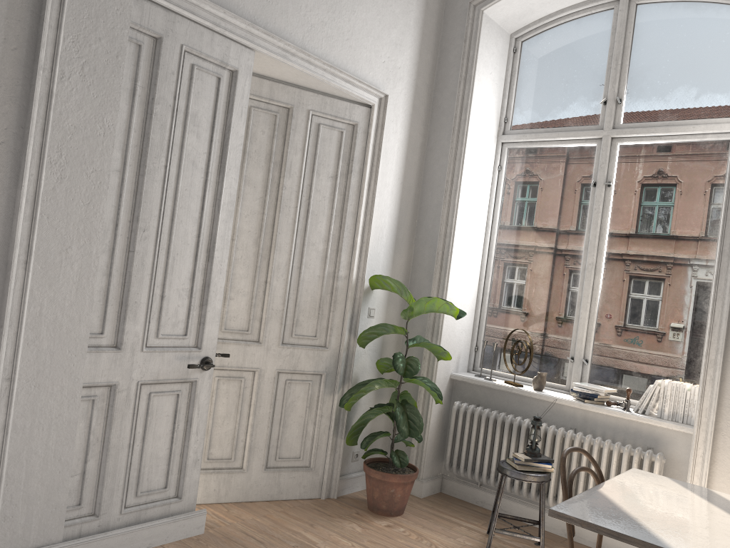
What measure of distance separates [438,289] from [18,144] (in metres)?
3.03

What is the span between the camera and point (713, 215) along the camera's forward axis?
4.17 metres

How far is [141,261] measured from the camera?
325 centimetres

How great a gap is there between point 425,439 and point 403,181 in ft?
6.50

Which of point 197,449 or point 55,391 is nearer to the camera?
point 55,391

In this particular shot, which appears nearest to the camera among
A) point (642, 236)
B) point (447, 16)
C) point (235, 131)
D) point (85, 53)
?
point (85, 53)

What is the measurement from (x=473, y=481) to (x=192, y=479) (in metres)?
2.23

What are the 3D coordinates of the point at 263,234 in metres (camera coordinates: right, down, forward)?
(-0.68, -0.30, 4.21)

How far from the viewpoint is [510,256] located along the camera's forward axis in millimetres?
5067

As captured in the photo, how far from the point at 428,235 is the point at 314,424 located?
1.69 m

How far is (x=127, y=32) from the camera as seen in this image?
3.05m

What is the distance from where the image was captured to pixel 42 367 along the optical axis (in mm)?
2895

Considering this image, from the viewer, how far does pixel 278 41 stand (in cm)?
374

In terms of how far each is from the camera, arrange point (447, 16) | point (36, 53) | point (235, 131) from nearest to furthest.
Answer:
point (36, 53), point (235, 131), point (447, 16)

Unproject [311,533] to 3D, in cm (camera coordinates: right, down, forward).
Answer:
(-33, 155, 387)

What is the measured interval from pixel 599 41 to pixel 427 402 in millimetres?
3020

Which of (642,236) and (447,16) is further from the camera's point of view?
(447,16)

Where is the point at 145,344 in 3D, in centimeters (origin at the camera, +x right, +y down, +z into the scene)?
(-115, 34, 331)

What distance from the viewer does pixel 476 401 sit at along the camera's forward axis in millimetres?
4887

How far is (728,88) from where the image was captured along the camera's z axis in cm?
418

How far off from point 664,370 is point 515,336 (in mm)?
1109

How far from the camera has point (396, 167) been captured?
477 centimetres

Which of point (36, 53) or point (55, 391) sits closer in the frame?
point (36, 53)
